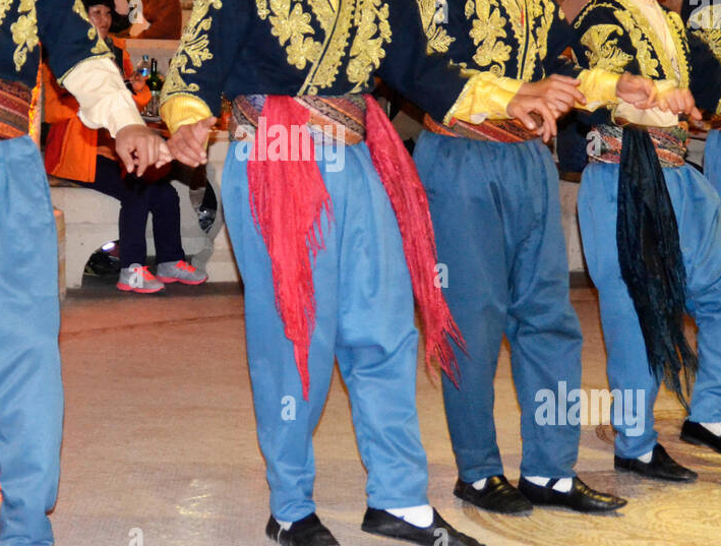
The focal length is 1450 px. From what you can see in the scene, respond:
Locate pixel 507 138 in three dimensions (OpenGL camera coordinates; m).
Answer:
(0.39, 0.35, -3.81)

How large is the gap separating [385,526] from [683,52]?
1.74 meters

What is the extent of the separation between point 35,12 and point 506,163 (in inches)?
50.9

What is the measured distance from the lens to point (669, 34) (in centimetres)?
431

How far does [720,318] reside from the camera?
4.39m

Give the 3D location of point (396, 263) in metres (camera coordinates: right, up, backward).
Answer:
(0.09, 0.02, -3.57)

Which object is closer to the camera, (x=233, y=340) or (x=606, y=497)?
(x=606, y=497)

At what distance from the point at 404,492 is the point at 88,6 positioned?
434 centimetres

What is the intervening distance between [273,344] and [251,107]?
58 cm

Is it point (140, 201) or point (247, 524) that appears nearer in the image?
point (247, 524)

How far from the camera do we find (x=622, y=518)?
390cm

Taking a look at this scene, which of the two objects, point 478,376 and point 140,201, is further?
point 140,201

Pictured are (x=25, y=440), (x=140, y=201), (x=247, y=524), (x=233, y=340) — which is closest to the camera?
(x=25, y=440)

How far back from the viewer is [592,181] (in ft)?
14.1

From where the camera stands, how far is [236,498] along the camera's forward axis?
158 inches

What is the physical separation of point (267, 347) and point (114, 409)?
154 cm

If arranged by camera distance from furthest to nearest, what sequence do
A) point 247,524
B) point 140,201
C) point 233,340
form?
point 140,201
point 233,340
point 247,524

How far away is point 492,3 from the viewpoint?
379 centimetres

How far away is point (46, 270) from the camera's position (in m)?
3.19

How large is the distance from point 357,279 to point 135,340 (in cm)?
271

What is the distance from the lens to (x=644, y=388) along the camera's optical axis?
14.1ft

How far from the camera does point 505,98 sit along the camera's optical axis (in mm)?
3640

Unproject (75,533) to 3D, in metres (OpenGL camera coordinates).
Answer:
(-0.72, -0.66, -3.66)
